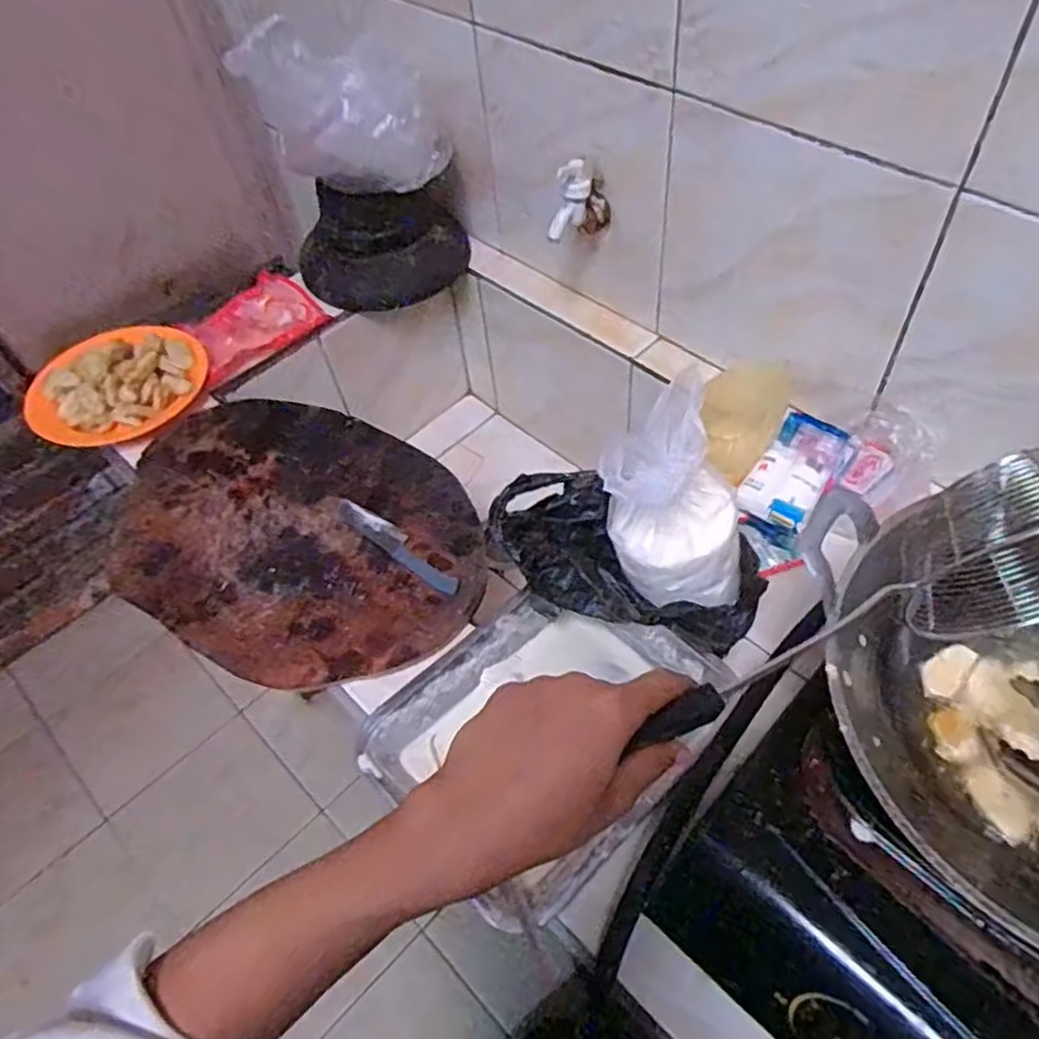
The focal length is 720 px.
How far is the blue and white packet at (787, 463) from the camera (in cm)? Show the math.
Opposite edges: (827, 423), (763, 520)
Physical span ≈ 12.5 cm
Span in pixels = sqrt((827 - 763)^2 + (520 - 423)^2) = 116 px
Distance from the camera = focal length * physical span / span in pixels = 720 * 12.5 / 116 = 77.6 cm
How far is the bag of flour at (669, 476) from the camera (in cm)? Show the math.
Opposite edges: (684, 371), (719, 606)
Physical span ≈ 19.7 cm
Span in pixels = sqrt((719 - 684)^2 + (606 - 371)^2) = 238 px
Distance from the camera = focal length * physical span / span in pixels = 720 * 19.7 / 238 = 59.6 cm
